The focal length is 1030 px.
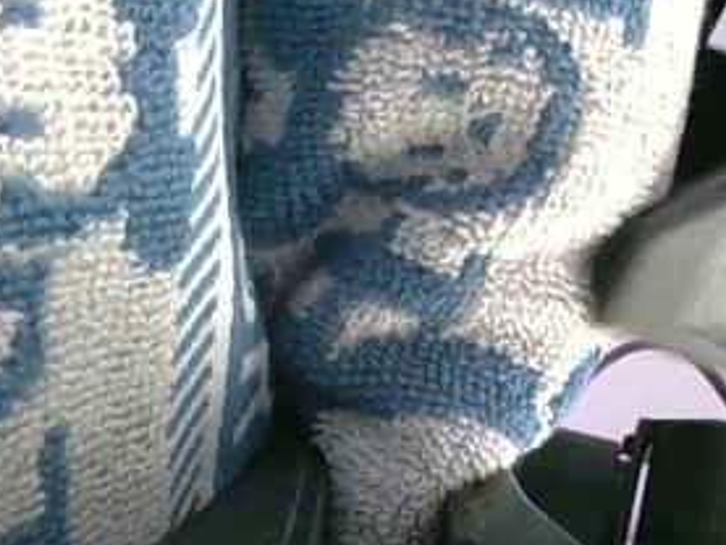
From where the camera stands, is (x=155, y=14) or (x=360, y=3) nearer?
(x=155, y=14)

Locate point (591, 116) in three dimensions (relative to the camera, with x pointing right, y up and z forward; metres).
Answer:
(0.026, 0.018, 0.117)

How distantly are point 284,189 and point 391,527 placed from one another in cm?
4.0

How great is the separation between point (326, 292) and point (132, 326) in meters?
0.026

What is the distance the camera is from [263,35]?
117mm

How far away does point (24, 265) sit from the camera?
0.086 metres

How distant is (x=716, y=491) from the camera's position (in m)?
0.440

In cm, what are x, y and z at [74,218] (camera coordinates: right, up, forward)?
(-2.5, 0.5, 9.0)

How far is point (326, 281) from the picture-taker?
118mm

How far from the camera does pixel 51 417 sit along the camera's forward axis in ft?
0.305

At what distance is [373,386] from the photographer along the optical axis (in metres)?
0.117

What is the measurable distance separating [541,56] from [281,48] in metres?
0.029

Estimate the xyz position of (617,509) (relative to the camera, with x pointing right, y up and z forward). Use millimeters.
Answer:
(117, -109, 460)

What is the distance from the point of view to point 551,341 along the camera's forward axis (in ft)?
0.403

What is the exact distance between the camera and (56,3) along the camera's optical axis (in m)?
0.082

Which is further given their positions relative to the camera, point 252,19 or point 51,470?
point 252,19

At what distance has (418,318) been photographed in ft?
0.380

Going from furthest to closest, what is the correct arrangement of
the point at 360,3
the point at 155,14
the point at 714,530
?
the point at 714,530 → the point at 360,3 → the point at 155,14

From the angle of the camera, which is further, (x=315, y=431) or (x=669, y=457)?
(x=669, y=457)

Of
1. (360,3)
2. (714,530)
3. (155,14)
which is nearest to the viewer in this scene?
(155,14)

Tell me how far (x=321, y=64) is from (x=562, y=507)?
382 millimetres

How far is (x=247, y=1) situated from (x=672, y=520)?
0.385 m
